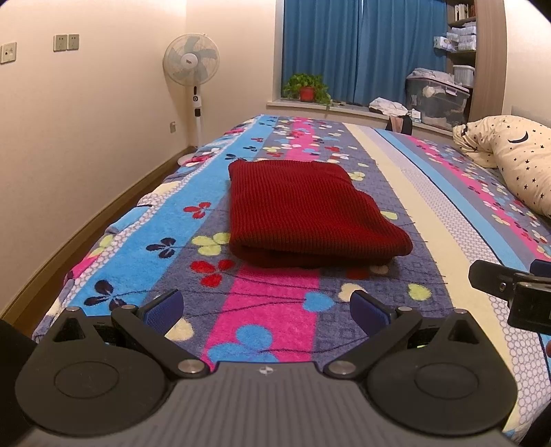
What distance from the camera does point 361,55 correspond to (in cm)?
209.4

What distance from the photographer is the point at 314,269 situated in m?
0.368

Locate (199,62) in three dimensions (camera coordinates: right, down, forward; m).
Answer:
(-0.526, -1.270, 1.580)

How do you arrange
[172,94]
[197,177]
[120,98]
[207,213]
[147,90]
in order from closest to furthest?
[207,213]
[197,177]
[120,98]
[147,90]
[172,94]

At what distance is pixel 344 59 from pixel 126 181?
93.53 inches

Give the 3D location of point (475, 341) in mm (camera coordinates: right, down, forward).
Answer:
(73, 39, 62)

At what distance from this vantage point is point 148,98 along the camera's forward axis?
153.3cm

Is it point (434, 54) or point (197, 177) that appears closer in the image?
point (197, 177)

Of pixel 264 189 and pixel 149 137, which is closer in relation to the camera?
pixel 264 189

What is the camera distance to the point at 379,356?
0.062 metres

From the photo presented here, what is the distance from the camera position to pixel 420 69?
6.220ft

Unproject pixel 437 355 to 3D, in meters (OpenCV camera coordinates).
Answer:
(0.049, 0.036, 0.056)

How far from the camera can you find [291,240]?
13.30 inches

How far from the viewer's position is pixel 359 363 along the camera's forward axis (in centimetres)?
6.0

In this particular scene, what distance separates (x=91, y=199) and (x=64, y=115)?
51.3 cm

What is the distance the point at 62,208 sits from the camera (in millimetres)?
977

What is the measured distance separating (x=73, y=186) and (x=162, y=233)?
1057mm

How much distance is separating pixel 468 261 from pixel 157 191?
2.272 ft

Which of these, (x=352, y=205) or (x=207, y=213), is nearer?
(x=352, y=205)

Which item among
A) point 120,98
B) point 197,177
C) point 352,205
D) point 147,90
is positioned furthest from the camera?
point 147,90

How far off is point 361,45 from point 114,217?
107.66 inches

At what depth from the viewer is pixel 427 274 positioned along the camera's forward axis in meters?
0.360

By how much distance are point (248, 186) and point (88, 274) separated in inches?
12.02
